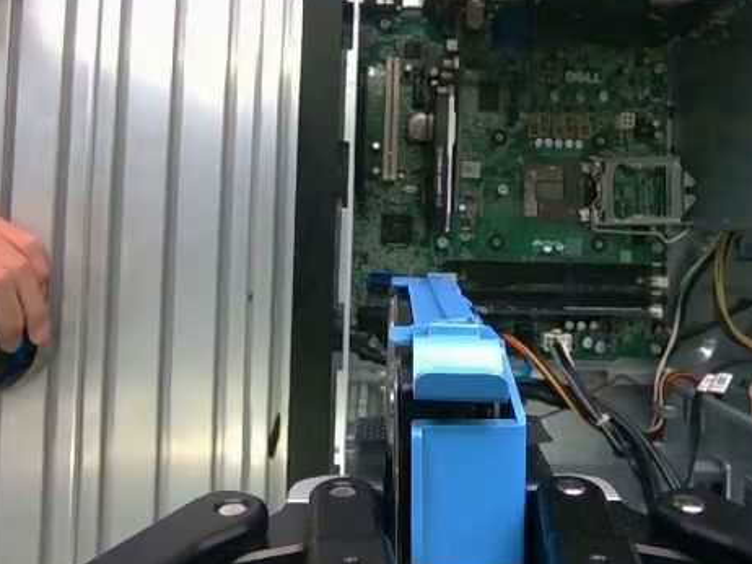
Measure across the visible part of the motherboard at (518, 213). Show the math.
Physical span ≈ 21.7 cm
Endpoints: (514, 329), (526, 10)
Apparent span = √((526 − 514)² + (329 − 10)²) = 319 px
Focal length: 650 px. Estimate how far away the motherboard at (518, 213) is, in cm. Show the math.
Distance from the camera = focal length × physical span ÷ apparent span = 650 × 21.7 ÷ 319 = 44.2 cm
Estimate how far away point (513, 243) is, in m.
0.46
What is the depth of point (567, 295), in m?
0.45
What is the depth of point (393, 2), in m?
0.45
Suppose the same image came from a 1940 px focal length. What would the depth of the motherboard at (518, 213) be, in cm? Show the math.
Distance from the camera = focal length × physical span ÷ apparent span = 1940 × 21.7 ÷ 319 = 132.0 cm
